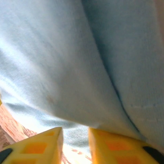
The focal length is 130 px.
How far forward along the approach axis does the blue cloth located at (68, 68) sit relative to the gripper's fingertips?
Around 0.011 m
